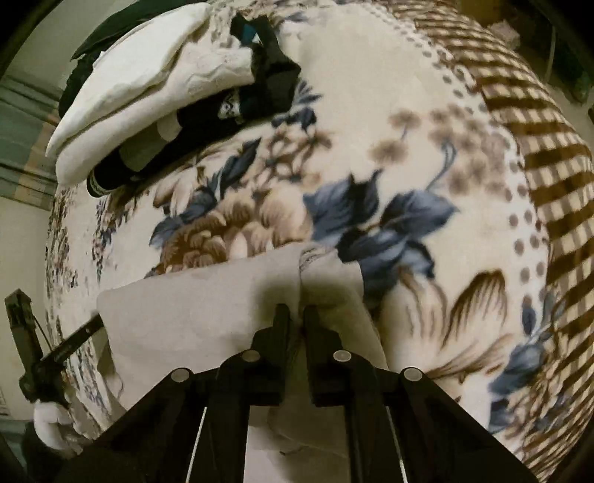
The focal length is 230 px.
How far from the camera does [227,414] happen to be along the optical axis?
4.9 centimetres

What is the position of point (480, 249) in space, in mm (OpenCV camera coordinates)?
(116, -1, 109)

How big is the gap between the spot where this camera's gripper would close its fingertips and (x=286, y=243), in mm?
48

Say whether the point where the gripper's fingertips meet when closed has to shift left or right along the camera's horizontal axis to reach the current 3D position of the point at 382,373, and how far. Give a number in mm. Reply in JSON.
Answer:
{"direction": "right", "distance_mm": 31}

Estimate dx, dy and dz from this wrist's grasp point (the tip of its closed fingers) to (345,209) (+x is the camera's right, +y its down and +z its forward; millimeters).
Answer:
(31, -63, 15)

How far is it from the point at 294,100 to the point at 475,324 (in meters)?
0.23

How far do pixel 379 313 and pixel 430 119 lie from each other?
0.15 metres

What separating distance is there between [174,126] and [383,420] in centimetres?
24.9

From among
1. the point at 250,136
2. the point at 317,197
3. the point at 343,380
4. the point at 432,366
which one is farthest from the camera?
the point at 250,136

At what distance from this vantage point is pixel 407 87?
0.14 metres

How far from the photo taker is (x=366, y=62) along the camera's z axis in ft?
0.52

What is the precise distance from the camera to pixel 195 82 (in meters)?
0.13

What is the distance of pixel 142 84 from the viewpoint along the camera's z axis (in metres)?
0.12

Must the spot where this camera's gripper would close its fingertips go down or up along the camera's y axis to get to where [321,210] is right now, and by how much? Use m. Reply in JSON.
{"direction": "up", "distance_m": 0.063}

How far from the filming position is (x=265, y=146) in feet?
0.59

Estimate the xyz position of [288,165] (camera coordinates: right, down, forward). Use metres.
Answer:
(-0.005, -0.065, 0.167)

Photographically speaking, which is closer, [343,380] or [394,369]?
[343,380]

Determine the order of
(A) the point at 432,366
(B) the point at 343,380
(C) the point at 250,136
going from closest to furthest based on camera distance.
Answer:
(B) the point at 343,380 → (A) the point at 432,366 → (C) the point at 250,136

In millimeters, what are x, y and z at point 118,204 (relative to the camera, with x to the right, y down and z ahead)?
(-278, -74, 278)

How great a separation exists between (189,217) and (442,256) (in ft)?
0.68

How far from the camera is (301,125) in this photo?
0.17 meters

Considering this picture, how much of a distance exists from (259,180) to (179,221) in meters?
0.09

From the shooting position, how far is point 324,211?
0.15 meters

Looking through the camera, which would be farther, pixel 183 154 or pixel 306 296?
pixel 183 154

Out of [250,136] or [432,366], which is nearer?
[432,366]

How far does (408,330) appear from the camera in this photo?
0.391ft

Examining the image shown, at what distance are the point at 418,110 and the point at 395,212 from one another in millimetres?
91
